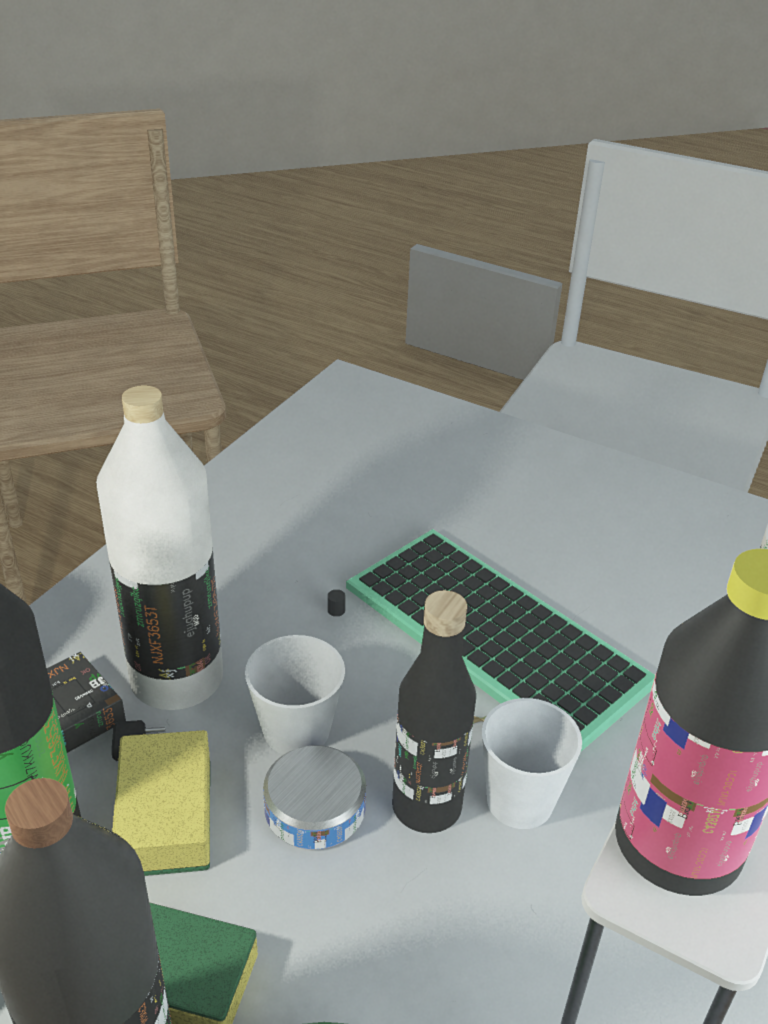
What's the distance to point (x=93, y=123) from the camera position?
186.0 cm.

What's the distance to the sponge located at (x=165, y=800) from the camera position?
85.0 cm.

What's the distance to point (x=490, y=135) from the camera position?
418.8 cm.

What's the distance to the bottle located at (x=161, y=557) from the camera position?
86.5 cm.

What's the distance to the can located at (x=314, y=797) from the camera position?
86.4 cm.

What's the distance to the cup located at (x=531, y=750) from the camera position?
91.2 cm.

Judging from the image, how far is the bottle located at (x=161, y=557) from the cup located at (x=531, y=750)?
35.4 cm.

